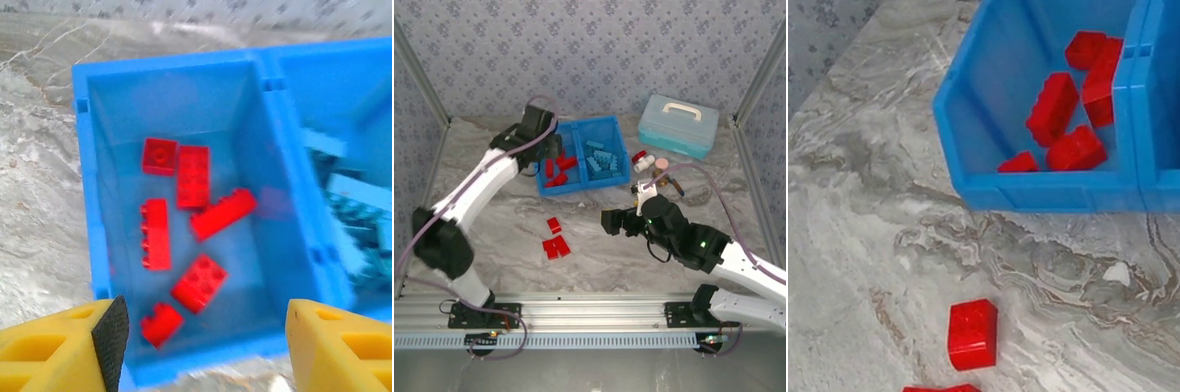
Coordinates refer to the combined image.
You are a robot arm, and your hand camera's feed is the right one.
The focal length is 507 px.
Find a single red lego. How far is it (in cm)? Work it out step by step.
Position in the image: (972, 334)
Opposite edges: (972, 301), (972, 369)
Span in pixels = 369 - 301 = 68 px
Physical span ≈ 5.1 cm
Distance = focal length · physical span / span in pixels = 507 · 5.1 / 68 = 38.0 cm
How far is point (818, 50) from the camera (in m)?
0.746
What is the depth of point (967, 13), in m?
0.650
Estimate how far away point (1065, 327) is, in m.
0.370
